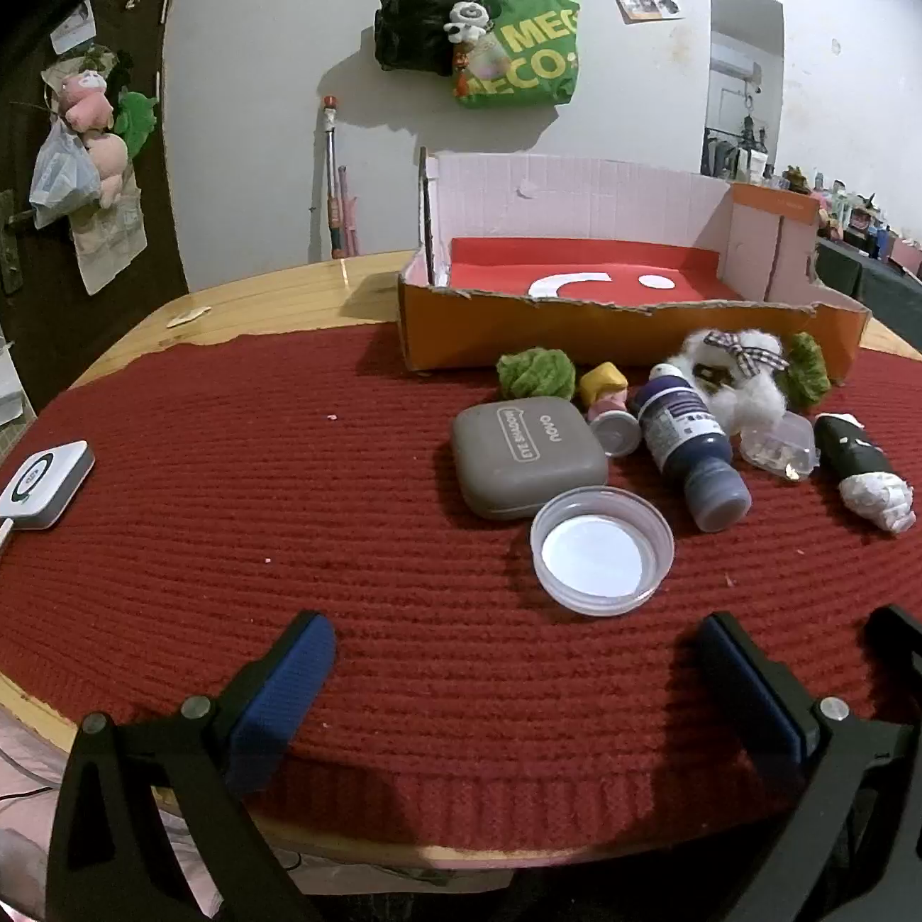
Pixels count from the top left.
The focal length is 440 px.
Can you estimate how wide the grey case actually is, in m? Round it. Just the number.
0.05
Quick one: the cardboard box or the white fluffy toy at pixel (752, 401), which is farther out from the camera?
cardboard box
